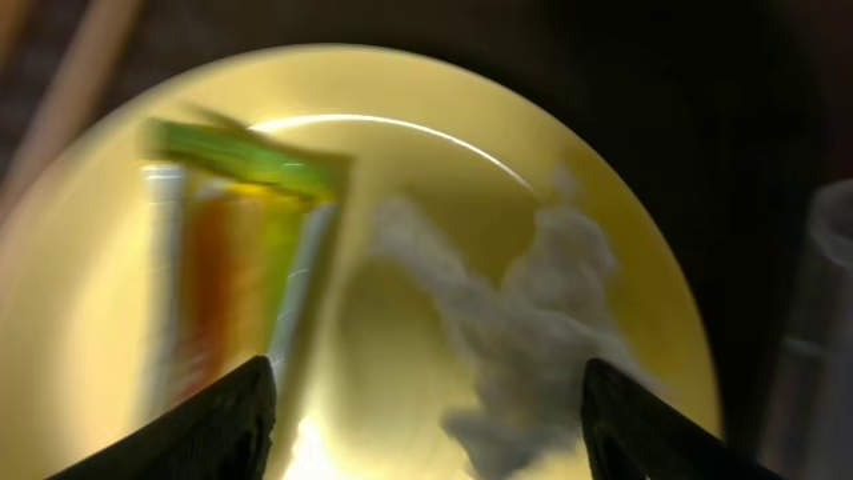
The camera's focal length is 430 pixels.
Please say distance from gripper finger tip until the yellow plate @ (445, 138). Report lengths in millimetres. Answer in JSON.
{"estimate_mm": 70}
